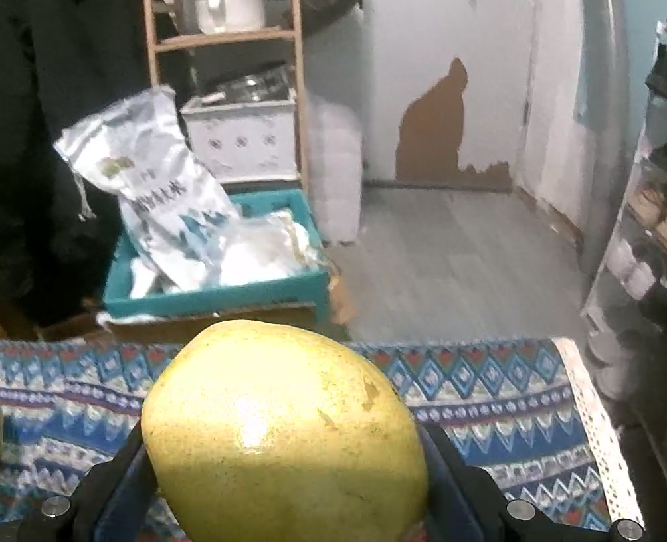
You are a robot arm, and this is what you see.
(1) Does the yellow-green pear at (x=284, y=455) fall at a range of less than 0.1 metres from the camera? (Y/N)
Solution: Y.
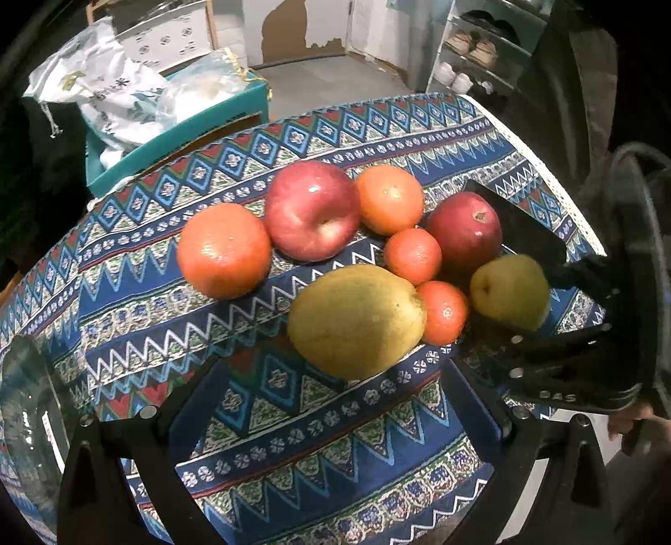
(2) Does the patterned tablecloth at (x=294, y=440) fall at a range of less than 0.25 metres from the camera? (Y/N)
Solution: Y.
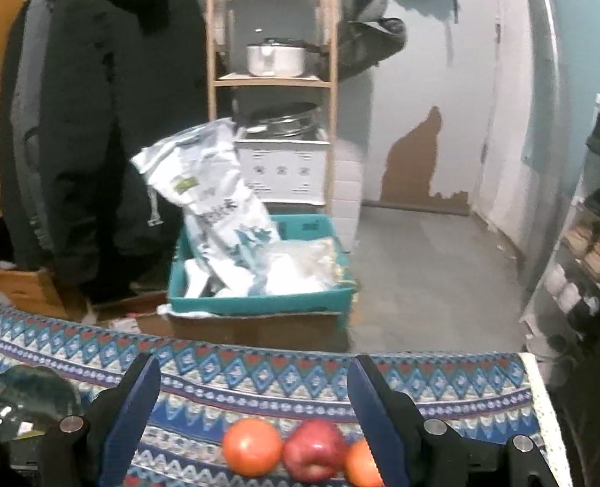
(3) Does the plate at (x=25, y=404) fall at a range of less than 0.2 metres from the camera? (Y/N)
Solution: N.
